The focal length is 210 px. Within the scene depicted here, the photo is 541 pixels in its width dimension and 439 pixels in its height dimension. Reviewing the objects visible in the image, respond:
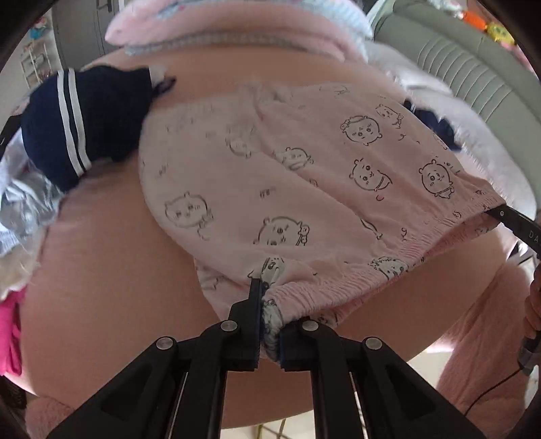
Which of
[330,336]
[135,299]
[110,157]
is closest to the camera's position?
[330,336]

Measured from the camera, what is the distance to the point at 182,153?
0.200 metres

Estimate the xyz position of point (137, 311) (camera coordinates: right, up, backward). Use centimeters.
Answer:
(-10.6, -6.6, -13.5)

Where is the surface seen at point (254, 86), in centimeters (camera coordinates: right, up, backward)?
(-2.4, 24.7, -29.4)

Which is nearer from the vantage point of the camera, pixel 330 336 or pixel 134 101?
pixel 330 336

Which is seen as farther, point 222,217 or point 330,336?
point 222,217

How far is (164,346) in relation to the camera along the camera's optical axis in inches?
2.24

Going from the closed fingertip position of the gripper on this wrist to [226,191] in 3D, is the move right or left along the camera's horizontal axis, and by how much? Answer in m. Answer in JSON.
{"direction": "left", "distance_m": 0.035}

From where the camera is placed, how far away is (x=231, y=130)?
0.718ft

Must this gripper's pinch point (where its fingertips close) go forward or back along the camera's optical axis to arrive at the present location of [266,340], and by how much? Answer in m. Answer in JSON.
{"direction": "back", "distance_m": 0.051}

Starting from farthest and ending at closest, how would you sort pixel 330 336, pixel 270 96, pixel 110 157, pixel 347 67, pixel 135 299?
1. pixel 347 67
2. pixel 270 96
3. pixel 110 157
4. pixel 135 299
5. pixel 330 336

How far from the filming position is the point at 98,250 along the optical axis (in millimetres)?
149

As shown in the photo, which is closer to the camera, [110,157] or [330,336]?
[330,336]

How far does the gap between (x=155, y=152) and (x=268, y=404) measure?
0.893 ft

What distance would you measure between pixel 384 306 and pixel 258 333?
0.143 m

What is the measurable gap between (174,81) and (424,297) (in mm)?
515

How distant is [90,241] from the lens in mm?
151

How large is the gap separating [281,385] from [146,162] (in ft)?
0.831

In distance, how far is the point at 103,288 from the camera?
0.136 metres

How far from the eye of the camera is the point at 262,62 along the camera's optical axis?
37.1 centimetres

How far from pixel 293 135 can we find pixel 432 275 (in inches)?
8.64

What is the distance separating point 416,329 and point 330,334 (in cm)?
15.9

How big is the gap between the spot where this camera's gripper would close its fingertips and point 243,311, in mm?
50

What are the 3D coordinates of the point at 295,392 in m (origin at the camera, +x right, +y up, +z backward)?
(0.020, -0.122, -0.121)

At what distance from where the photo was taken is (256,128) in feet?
0.718

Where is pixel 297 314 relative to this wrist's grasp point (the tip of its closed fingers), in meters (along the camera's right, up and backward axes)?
(0.012, 0.000, 0.050)

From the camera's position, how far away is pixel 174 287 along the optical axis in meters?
0.148
